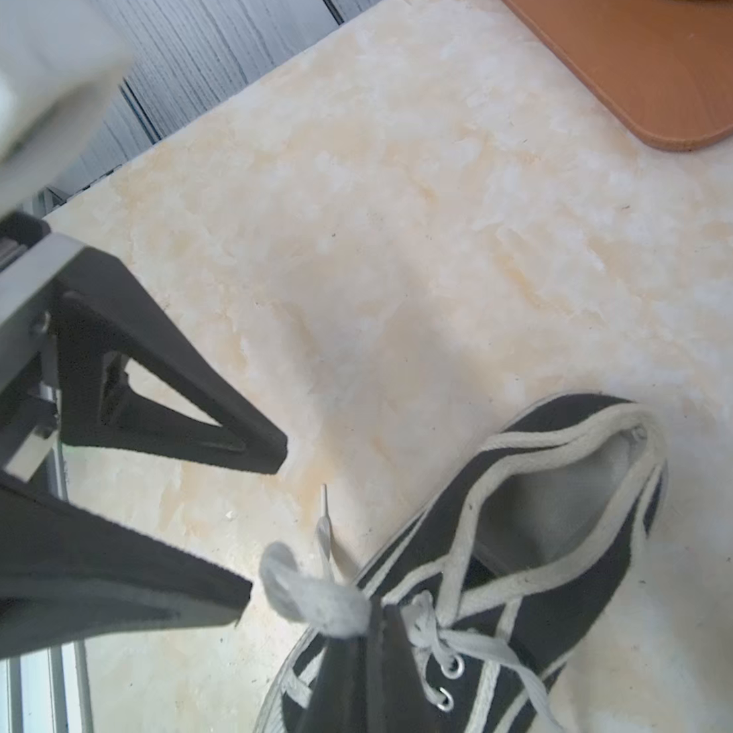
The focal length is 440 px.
Q1. What's the distance to the brown tray @ x=688, y=65 from the camera position in cm?
A1. roughly 29.2 cm

Q2. The brown tray @ x=688, y=65 — how much sideways and how much up or down to line up in cm?
A2. 20.8 cm right, 11.9 cm up

